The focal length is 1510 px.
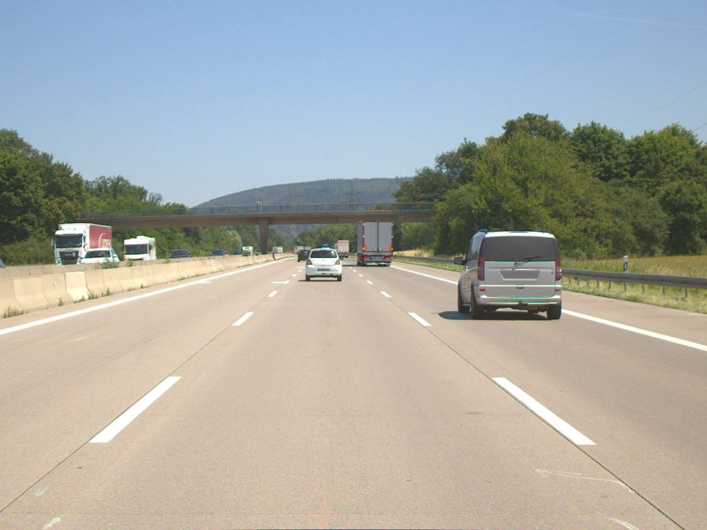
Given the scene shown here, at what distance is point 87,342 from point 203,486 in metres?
14.8

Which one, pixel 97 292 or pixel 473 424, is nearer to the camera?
pixel 473 424

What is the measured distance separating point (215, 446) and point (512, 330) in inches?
665

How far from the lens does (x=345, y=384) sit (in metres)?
16.9

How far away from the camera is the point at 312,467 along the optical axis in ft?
34.5

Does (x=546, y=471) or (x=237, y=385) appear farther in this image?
(x=237, y=385)

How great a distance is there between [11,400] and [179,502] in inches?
250

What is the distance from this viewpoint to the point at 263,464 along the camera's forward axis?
1068 cm

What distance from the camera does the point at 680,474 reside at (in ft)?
34.0

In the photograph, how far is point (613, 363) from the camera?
20.3m

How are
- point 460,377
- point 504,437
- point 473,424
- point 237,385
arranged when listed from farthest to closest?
point 460,377 → point 237,385 → point 473,424 → point 504,437

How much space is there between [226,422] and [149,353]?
866 centimetres

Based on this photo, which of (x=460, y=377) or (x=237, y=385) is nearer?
(x=237, y=385)

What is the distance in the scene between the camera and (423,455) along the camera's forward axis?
1131 centimetres

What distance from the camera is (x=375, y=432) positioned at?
41.4ft

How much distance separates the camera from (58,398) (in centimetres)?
1537

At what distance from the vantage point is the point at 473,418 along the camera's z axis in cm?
1370

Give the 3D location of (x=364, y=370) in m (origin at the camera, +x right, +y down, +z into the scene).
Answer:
(0.14, 1.32, 19.01)

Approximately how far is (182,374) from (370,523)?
980 centimetres

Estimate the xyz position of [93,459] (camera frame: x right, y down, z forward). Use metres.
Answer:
(-1.90, 1.42, 11.04)

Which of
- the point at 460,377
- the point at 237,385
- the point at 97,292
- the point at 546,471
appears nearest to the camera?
the point at 546,471

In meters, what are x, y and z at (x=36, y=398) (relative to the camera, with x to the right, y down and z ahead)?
(-3.21, 1.34, 15.27)

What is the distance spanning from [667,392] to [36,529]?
960 centimetres
